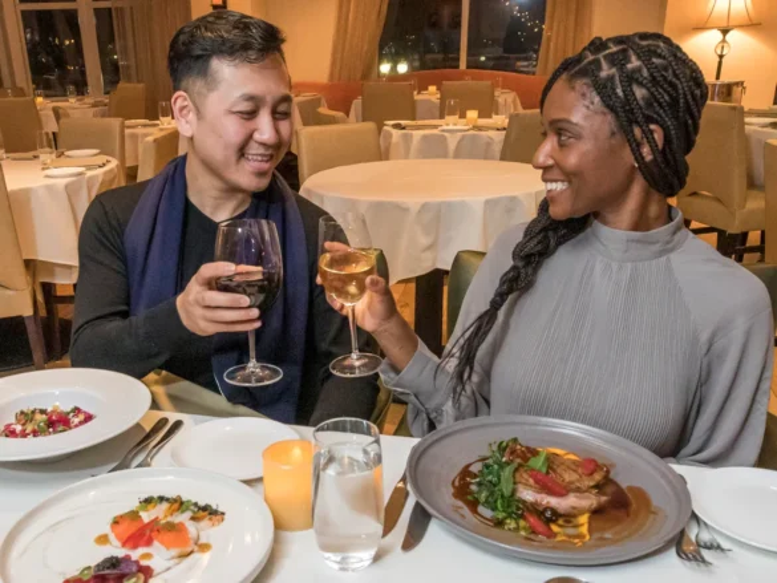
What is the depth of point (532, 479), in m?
0.949
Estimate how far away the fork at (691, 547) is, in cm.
82.6
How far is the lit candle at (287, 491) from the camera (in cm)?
86.9
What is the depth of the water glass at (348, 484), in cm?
79.2
